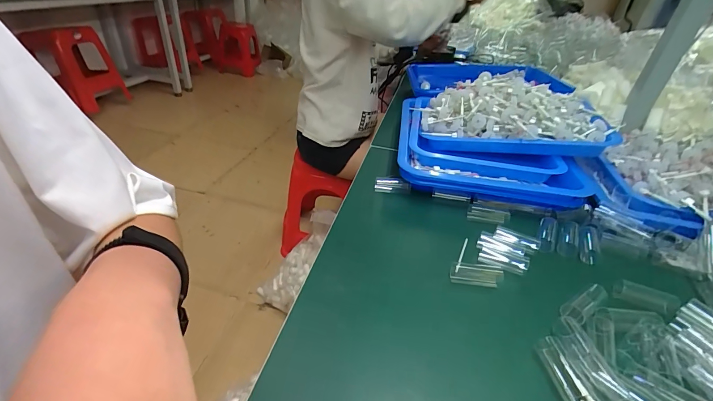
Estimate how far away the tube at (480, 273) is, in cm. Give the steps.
Edges: (449, 271), (503, 278)
Physical size ≈ 5.6 cm
Size in pixels = √((503 − 449)² + (278 − 271)²) = 54 px
Focal length ≈ 340 px
Depth = focal length × physical size / size in pixels = 340 × 5.6 / 54 = 35.3 cm
